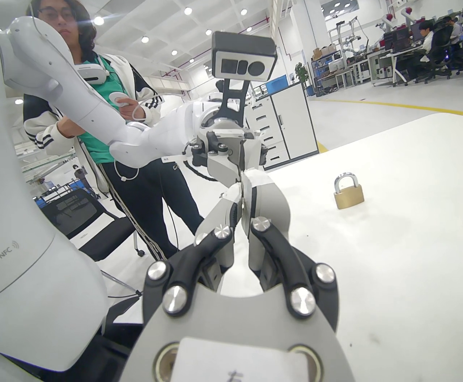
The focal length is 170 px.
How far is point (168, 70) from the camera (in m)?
6.00
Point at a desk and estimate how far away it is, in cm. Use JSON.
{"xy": [398, 234], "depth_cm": 21.2}
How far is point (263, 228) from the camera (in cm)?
8.7
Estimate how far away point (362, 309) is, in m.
0.16
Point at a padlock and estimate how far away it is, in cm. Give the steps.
Pixel: (349, 192)
Endpoints: (334, 193), (361, 186)
Apparent size = √((361 - 334)² + (193 - 186)²) = 28 px
True size ≈ 4.4 cm
Depth = focal length · true size / apparent size = 170 · 4.4 / 28 = 26.7 cm
